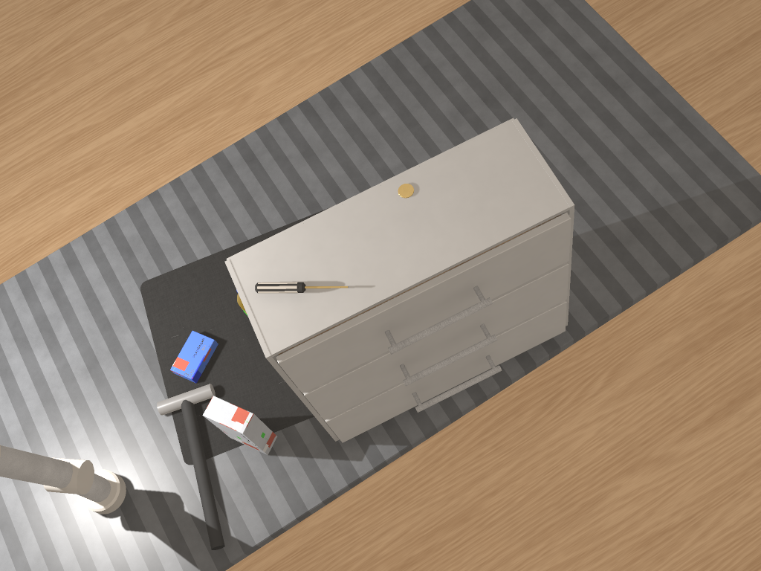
### is the box at x=194, y=356 closer than 4 feet to the camera
(yes/no)
no

### Determine whether the coin at x=406, y=190 or the hammer at x=198, y=455 is closer to the camera.
the coin

### Please verify whether the lens is less than 10 feet from point x=210, y=384. (yes/no)
yes

### What's the camera depth reading for point x=166, y=224? No need to be exact.
6 feet

### Is point x=542, y=533 nearer the camera than point x=377, y=384, or is it the reverse?
point x=377, y=384

### Is the separation between point x=175, y=184 and the camera under 3 feet? (yes/no)
no

### How far would I have to move to get from the coin at x=406, y=190 to the box at x=194, y=356 in a straight line? No need to be exact.
2 feet

